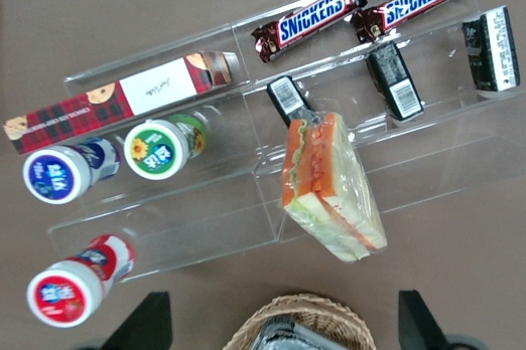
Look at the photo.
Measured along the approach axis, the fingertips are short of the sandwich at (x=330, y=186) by 11.6 centimeters.
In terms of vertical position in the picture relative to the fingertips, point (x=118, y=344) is further down.
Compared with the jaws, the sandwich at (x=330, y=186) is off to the right.
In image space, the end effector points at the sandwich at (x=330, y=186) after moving up.
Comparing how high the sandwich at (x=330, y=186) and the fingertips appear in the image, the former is higher.
